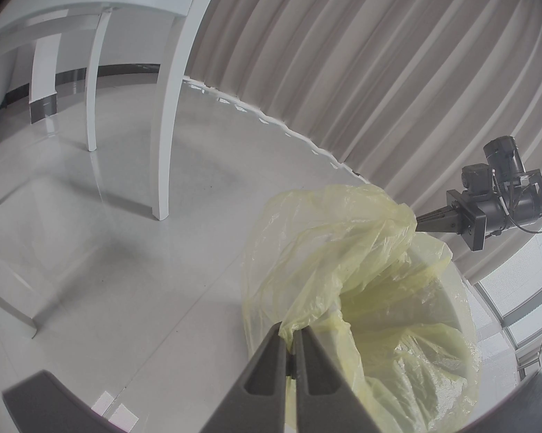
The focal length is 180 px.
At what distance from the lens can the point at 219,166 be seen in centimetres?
57.5

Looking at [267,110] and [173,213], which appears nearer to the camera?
[173,213]

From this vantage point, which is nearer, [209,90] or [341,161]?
[341,161]

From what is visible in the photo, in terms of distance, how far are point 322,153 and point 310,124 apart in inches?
8.92

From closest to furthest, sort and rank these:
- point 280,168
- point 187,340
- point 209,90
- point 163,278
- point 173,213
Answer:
point 187,340 → point 163,278 → point 173,213 → point 280,168 → point 209,90

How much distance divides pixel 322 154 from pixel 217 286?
1105 mm

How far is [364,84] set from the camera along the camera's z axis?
86.5cm

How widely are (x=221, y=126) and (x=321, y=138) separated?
2.165 ft

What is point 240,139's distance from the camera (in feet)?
2.62

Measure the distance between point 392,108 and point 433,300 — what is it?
3.893ft

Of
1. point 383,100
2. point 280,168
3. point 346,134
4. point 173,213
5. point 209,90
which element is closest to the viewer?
point 173,213

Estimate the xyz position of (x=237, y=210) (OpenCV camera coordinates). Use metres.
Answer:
(-0.087, -0.014, 0.464)

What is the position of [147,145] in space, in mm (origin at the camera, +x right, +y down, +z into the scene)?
(-400, -233, 504)

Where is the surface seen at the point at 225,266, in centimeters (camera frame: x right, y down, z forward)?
(-9.0, 9.8, 34.2)

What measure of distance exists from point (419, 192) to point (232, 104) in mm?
1464

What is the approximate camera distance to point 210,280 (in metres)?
0.31

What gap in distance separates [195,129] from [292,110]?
0.75 meters

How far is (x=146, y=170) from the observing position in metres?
0.43

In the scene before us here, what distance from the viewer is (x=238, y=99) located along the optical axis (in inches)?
50.20

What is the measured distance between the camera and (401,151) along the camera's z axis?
0.96 metres

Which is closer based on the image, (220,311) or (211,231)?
(220,311)

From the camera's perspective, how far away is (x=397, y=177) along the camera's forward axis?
1.02 m

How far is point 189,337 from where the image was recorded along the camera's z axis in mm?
227
